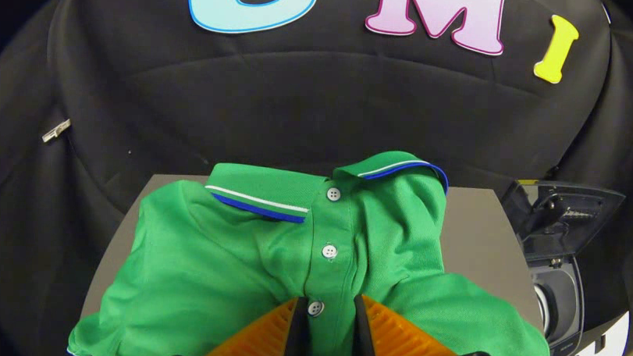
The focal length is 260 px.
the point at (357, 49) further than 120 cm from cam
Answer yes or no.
No.
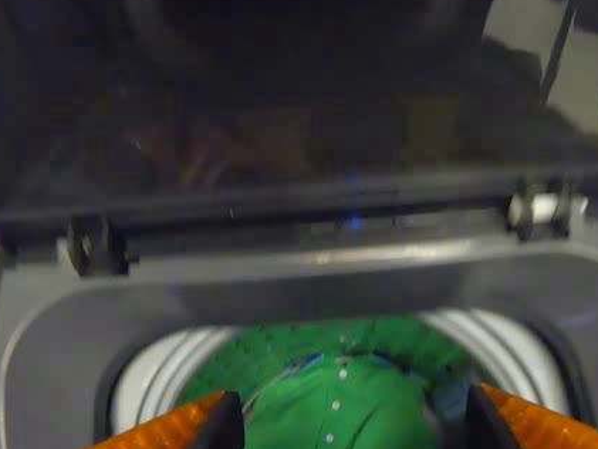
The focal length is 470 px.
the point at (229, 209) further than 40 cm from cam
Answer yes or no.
No.
